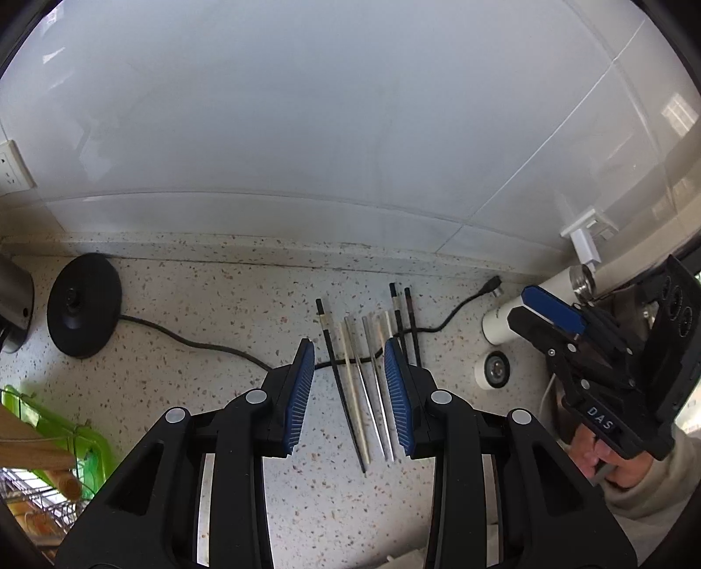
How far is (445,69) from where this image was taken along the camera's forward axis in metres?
0.14

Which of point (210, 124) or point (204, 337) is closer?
point (210, 124)

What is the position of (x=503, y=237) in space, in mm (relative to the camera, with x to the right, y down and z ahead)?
(245, -75, 365)

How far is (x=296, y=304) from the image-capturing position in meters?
0.36

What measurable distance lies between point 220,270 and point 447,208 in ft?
1.01

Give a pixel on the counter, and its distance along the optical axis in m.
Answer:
(210, 315), 0.322 m

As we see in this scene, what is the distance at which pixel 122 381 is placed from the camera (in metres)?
0.25

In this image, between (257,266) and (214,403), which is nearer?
(214,403)

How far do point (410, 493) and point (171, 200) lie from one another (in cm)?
48.6

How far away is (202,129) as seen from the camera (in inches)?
6.98

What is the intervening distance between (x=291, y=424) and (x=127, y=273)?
1.262 feet

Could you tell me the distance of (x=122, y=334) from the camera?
270 mm

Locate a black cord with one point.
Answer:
(197, 344)

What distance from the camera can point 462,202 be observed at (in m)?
0.29

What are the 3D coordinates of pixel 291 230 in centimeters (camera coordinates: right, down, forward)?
(-6.7, -6.8, 33.0)

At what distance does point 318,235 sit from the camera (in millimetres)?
345

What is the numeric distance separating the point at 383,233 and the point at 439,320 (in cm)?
17.2

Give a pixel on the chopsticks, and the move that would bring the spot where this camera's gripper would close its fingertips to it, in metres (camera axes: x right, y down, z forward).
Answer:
(364, 385), offset (0.025, 0.098, 0.209)

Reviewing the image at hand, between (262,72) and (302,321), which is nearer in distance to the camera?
(262,72)

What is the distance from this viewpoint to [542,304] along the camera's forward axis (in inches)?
6.55
